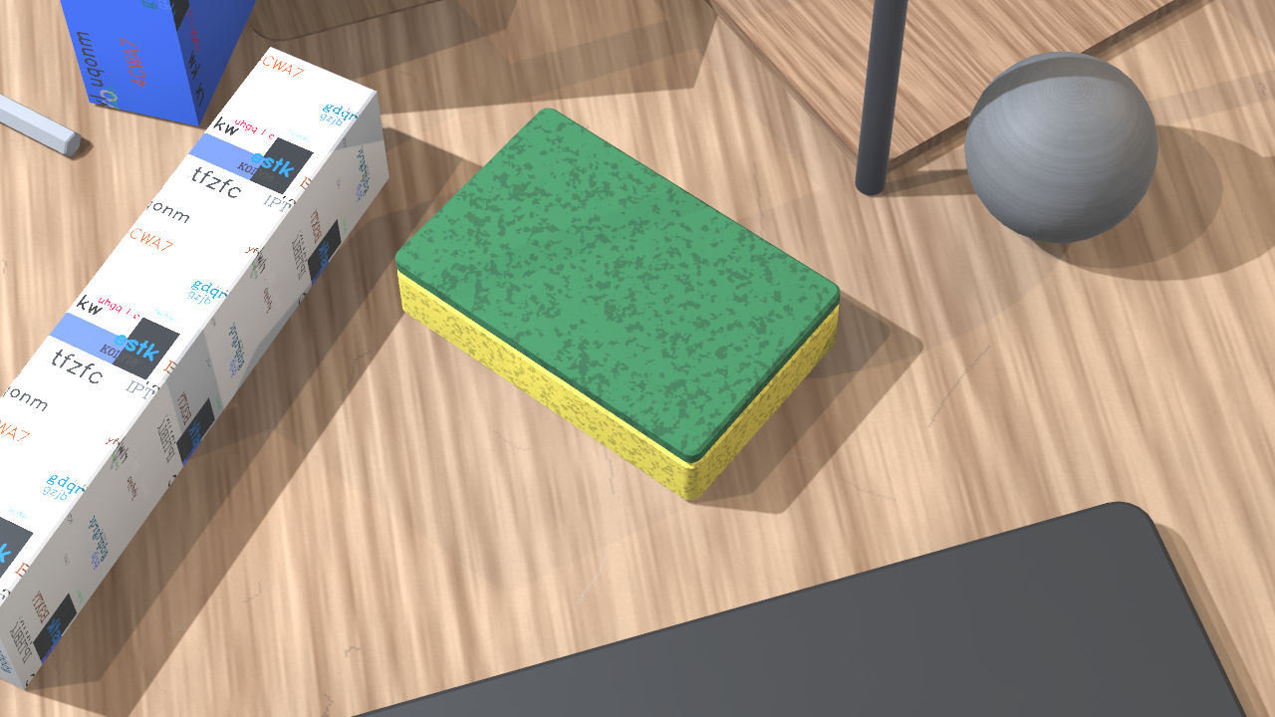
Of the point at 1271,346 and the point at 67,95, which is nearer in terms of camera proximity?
the point at 1271,346

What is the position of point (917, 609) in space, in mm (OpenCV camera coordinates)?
(76, 69, 721)

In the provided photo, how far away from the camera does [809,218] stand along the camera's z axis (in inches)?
31.76

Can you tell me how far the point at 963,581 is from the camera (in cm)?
72.5

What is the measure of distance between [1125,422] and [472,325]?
19.1 centimetres

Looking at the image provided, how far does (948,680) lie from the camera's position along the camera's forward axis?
709 millimetres

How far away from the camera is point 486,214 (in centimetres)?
77.4

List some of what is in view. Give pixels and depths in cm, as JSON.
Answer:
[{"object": "sponge", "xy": [619, 301], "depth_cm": 75.7}]

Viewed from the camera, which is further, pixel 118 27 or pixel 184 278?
pixel 118 27

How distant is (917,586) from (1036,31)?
0.677 feet

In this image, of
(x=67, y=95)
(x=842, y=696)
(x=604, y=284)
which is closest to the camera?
(x=842, y=696)

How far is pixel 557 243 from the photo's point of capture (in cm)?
76.8

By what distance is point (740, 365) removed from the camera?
745 millimetres

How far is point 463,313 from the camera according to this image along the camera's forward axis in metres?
0.760

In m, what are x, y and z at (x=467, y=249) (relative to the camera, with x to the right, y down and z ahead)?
(-0.049, -0.032, 0.767)

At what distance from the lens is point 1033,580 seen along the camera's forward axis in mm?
725

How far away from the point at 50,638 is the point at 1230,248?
0.366m

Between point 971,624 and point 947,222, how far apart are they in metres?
0.144
